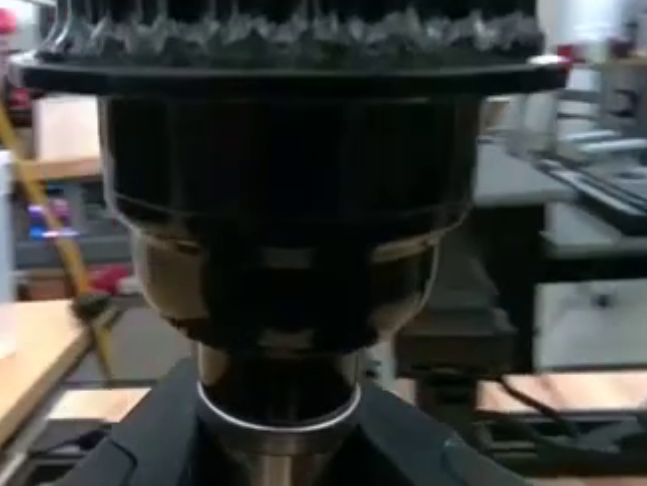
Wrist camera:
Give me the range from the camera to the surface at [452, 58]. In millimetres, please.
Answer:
Approximately 65 mm
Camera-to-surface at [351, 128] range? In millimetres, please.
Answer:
Approximately 63 mm
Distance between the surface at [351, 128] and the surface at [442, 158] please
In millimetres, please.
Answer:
Approximately 11 mm
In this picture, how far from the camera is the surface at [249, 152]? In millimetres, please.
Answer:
Approximately 63 mm
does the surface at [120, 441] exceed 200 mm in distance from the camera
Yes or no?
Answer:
No
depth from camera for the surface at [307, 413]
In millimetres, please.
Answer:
Approximately 77 mm
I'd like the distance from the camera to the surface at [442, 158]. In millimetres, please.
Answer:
Approximately 68 mm
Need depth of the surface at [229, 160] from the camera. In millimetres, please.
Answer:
Approximately 63 mm
